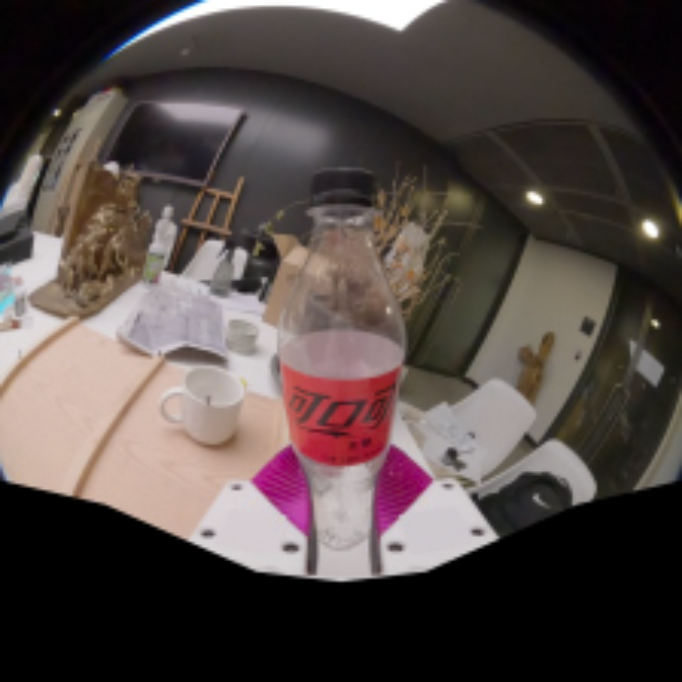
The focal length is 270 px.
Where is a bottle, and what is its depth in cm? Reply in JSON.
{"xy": [342, 327], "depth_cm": 8.2}
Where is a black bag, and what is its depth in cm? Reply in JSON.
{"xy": [528, 500], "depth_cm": 56.6}
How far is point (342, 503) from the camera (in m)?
0.117
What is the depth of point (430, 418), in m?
1.250
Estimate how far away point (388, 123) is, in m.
2.056
